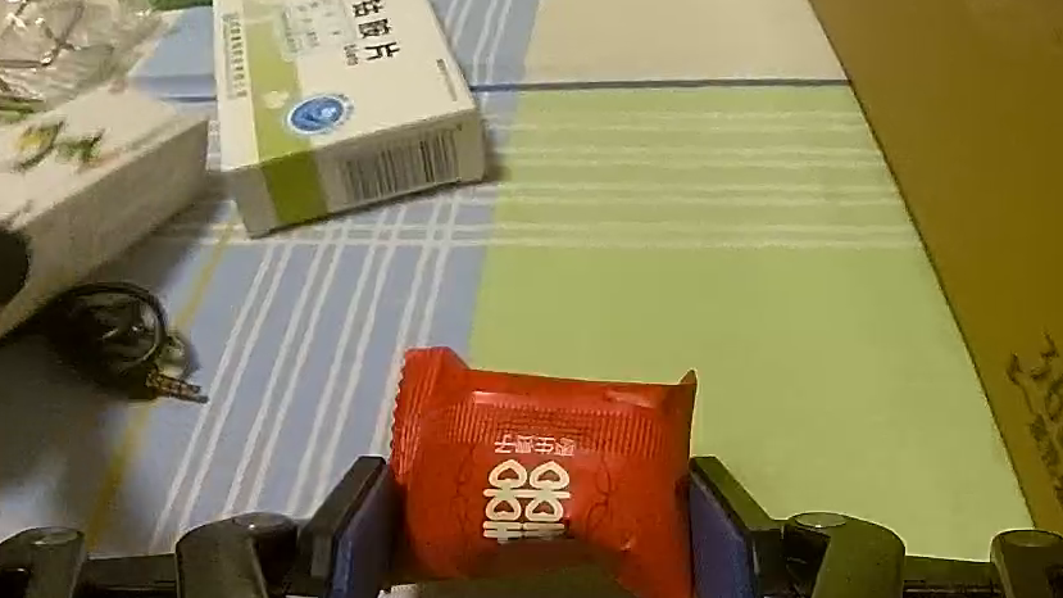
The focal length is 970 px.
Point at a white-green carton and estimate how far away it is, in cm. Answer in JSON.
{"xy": [343, 94], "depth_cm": 26.7}
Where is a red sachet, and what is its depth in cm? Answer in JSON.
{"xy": [513, 470], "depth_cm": 13.2}
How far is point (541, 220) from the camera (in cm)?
25.9
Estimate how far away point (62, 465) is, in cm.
20.6
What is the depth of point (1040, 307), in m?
0.170
